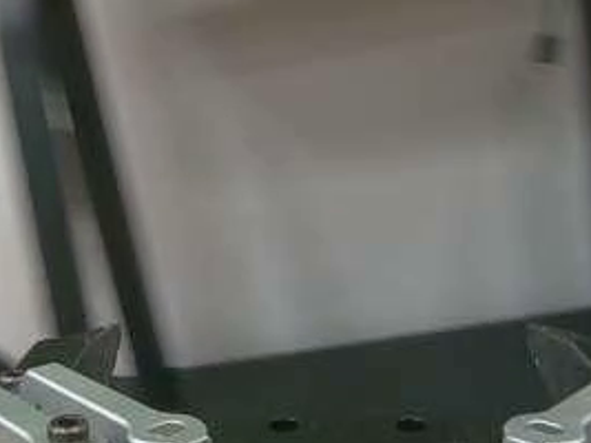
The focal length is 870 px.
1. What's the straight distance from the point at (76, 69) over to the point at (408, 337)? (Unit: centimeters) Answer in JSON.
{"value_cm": 48}
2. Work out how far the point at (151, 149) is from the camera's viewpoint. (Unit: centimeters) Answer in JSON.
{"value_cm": 102}
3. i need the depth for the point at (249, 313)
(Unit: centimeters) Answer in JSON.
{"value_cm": 108}
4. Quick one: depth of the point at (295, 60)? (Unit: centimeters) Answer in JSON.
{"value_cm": 97}
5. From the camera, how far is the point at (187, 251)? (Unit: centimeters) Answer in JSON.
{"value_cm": 106}
